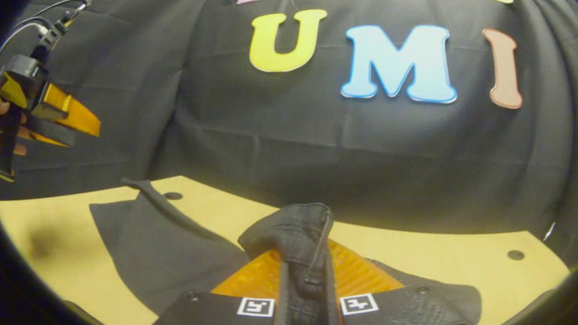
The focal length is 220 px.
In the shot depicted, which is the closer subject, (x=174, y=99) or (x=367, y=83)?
(x=367, y=83)

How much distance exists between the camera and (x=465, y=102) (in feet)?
1.666

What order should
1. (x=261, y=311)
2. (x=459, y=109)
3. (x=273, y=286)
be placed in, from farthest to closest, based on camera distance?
(x=459, y=109)
(x=273, y=286)
(x=261, y=311)

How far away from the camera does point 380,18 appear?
1.920 feet

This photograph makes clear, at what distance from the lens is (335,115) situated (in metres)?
0.676

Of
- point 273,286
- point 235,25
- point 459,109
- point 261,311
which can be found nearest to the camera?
point 261,311

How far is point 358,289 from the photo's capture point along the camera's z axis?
8.5 centimetres

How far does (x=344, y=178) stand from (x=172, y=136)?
90.6 centimetres

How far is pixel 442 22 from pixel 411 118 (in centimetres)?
46.8

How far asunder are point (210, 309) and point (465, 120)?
75.6 centimetres

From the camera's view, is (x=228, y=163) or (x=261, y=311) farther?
(x=228, y=163)

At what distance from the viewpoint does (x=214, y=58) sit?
2.969ft

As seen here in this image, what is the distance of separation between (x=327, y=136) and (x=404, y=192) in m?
0.311

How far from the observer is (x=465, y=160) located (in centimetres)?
52.4

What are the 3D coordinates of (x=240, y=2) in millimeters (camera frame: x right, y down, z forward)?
(-261, -931, 844)

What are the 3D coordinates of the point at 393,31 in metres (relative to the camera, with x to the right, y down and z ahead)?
(0.353, -0.507, 0.573)

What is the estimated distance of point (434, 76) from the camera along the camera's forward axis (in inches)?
21.03

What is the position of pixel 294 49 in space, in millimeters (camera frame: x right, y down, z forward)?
(16, -477, 730)

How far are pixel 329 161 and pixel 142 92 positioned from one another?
1.015 meters

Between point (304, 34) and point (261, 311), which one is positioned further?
point (304, 34)

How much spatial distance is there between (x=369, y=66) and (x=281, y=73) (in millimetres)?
315

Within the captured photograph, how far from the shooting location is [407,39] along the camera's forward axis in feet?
1.819

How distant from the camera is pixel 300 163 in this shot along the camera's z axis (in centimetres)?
72.5
